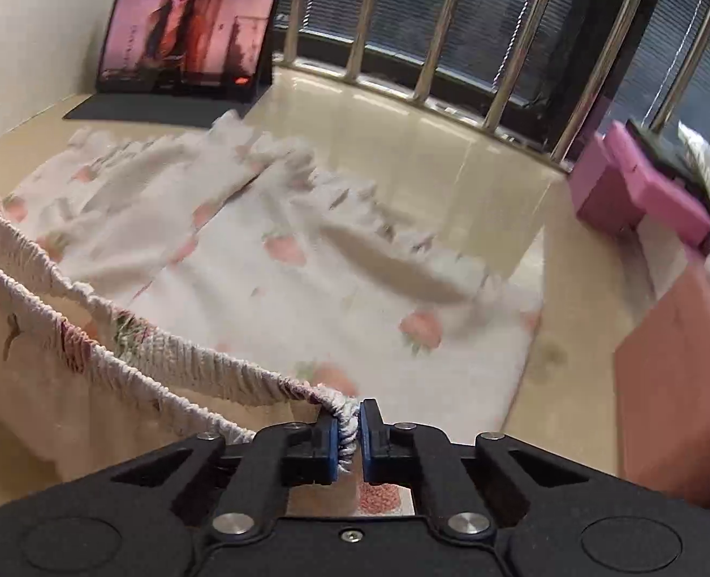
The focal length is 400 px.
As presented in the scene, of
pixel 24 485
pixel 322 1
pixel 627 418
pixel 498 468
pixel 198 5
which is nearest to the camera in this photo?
pixel 498 468

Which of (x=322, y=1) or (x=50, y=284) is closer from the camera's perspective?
(x=50, y=284)

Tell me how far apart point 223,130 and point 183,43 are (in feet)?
0.61

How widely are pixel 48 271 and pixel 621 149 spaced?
646 mm

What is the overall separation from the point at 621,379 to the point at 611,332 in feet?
0.34

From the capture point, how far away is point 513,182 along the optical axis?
59.6 cm

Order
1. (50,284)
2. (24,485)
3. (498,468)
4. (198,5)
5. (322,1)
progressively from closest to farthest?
(498,468)
(50,284)
(24,485)
(198,5)
(322,1)

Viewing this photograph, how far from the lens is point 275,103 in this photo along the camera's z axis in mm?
604

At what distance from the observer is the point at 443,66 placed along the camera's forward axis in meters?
0.62

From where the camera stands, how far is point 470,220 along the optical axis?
486mm

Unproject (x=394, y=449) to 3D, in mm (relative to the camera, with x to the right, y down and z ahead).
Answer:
(10, 40, 94)

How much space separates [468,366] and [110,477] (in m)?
0.31

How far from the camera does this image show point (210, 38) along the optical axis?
49.4 centimetres

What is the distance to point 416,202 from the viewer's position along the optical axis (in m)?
0.48

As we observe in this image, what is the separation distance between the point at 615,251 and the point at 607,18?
39.2cm

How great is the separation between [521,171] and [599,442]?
481 millimetres

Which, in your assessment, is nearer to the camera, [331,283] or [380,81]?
[331,283]

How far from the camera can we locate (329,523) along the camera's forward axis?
2.19 inches

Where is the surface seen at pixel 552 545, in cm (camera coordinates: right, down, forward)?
(2.9, 3.7, 4.5)

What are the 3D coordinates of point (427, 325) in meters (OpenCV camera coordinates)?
(0.064, 0.032, 0.354)

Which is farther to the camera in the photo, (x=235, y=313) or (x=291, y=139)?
(x=291, y=139)

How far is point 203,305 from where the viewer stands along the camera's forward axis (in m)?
0.31

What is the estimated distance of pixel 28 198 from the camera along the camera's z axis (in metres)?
0.35
